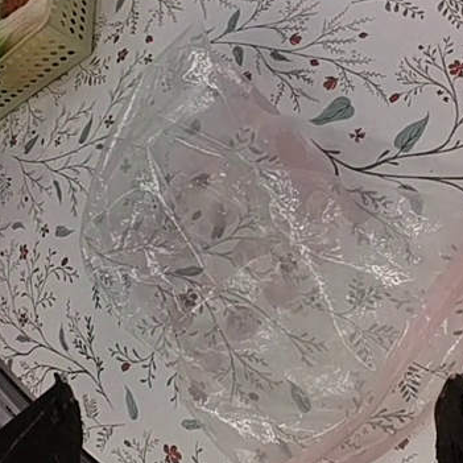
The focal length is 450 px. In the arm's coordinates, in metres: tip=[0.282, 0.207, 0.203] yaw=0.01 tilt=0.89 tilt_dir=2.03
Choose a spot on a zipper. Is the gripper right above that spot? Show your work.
Zipper: pixel (426, 333)
Going straight down, the gripper lands at: (406, 349)
Offset right in the picture ≈ 0.013 m
Offset up in the picture ≈ 0.009 m
Picture right, in the arm's axes = (cos(yaw), sin(yaw)) = (cos(0.01), sin(0.01)) = (1.000, 0.010)
Picture up, in the arm's axes = (-sin(yaw), cos(yaw)) = (-0.010, 1.000)
Move = offset right × picture right + offset up × picture up = 0.013 × (1.000, 0.010) + 0.009 × (-0.010, 1.000) = (0.013, 0.009) m
Goal = tip + move = (0.282, 0.207) + (0.013, 0.009) = (0.295, 0.216) m
Length of the move = √(0.013² + 0.009²) = 0.016 m
Lined up (within 0.02 m)? 0.016 < 0.02, so yes
